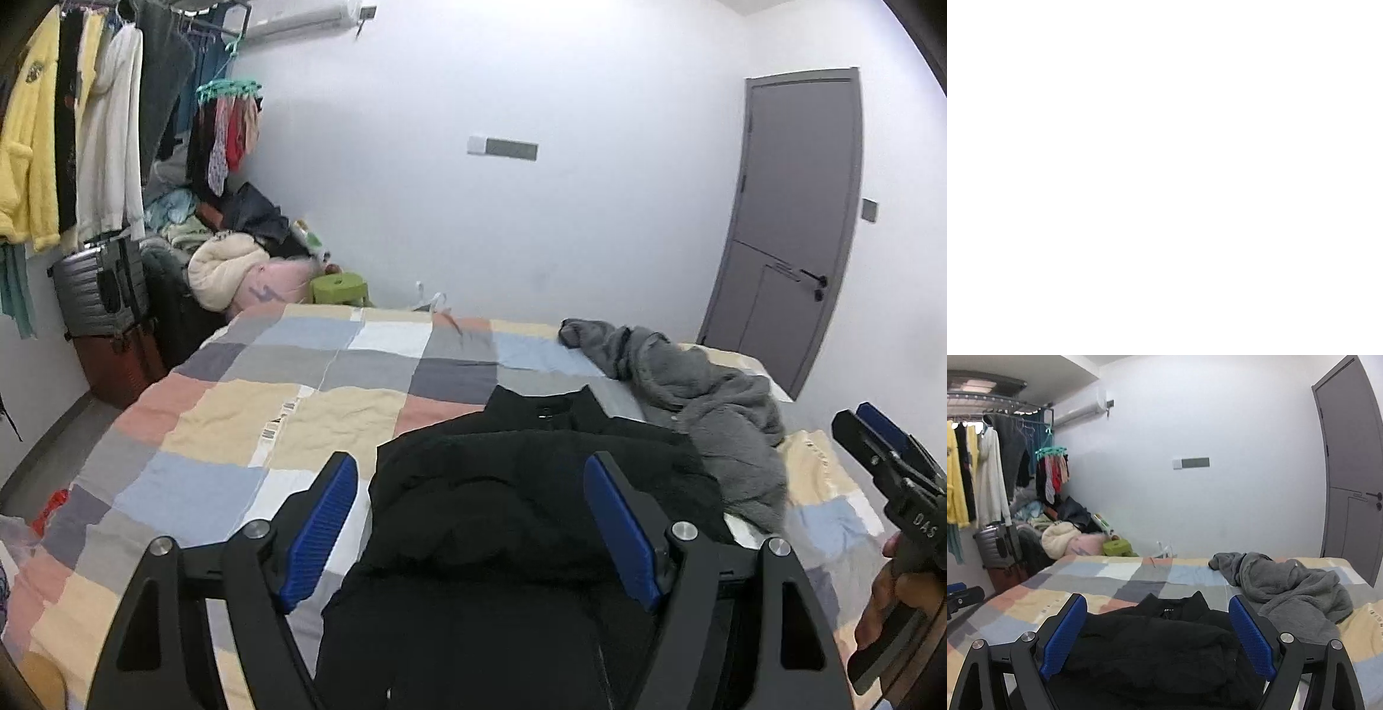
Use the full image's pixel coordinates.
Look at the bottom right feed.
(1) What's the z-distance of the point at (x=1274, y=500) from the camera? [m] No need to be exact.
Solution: 1.61 m or so.
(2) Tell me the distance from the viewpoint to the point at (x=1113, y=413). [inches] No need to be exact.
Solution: That's 68 in.
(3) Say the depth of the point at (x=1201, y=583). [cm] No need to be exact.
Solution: About 77 cm.
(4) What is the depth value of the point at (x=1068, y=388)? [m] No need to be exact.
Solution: Estimated at 1.65 m.
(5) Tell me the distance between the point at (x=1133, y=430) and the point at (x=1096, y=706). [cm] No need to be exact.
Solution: ~202 cm
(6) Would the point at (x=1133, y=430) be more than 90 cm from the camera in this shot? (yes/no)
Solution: Yes
